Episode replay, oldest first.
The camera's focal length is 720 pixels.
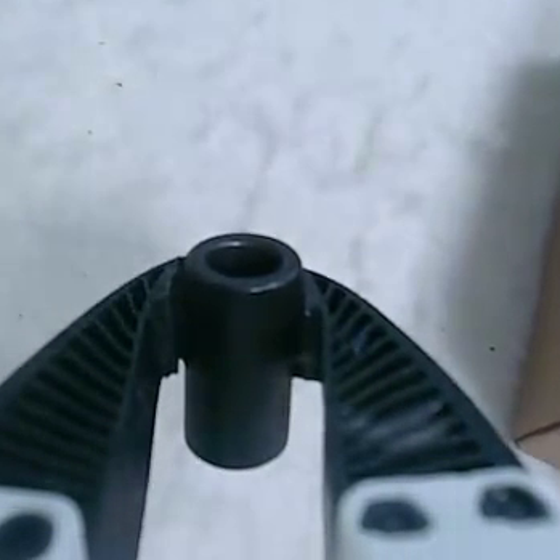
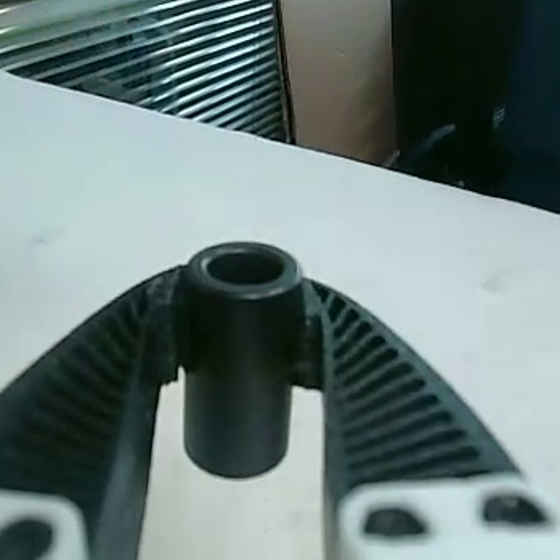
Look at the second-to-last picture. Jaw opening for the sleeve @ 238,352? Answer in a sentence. The span of the sleeve @ 238,352 from edge to edge is 0.022 m.
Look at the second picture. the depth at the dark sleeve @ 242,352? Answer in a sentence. From where the picture was taken, the dark sleeve @ 242,352 is about 0.120 m away.
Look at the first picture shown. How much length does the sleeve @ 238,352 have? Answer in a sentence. The true length of the sleeve @ 238,352, not its pixel size, is 0.042 m.
